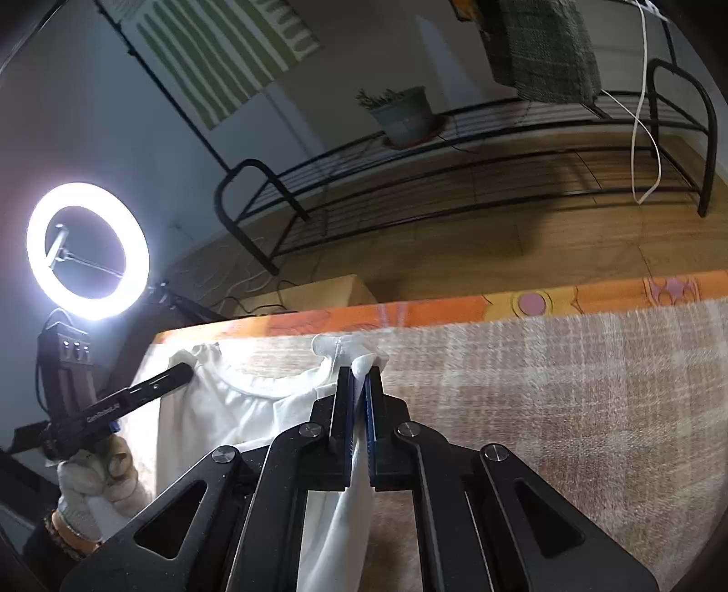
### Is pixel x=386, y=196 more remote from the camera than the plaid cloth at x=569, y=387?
Yes

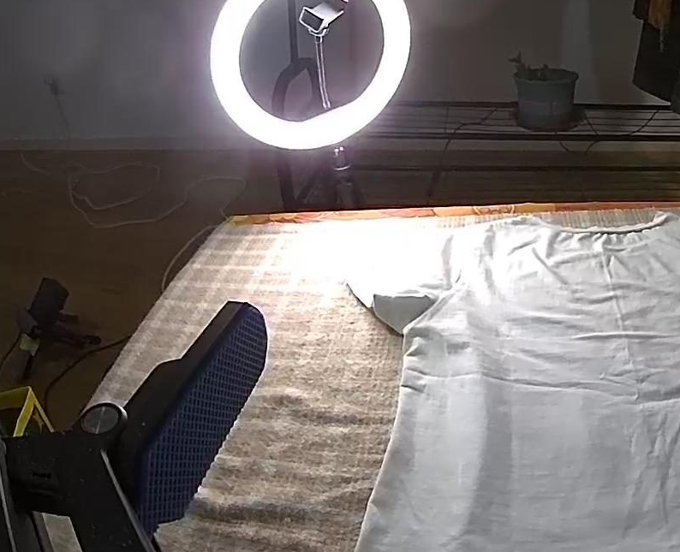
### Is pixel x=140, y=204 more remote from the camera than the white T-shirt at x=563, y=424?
Yes

